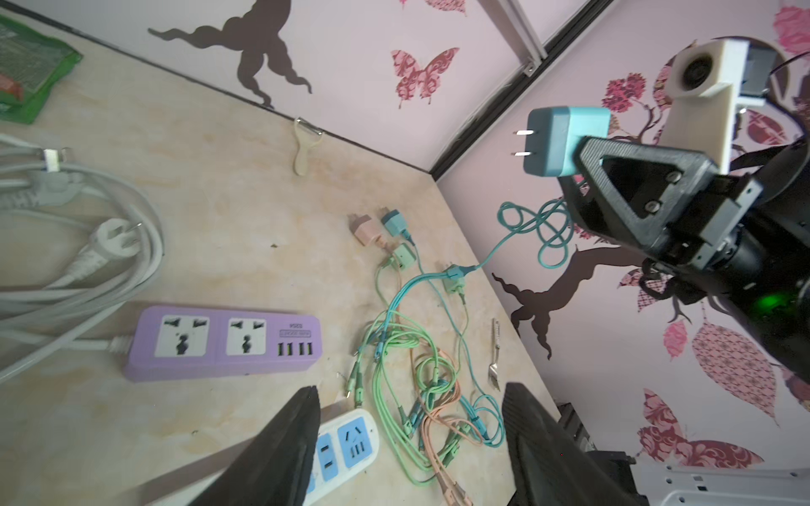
Operator: What is the vector from the point where the gripper's fingertips close together to the teal charger? Camera axes: x forward, y right, z down. Unit: cm.
Robot: [8.4, 9.4, -11.7]
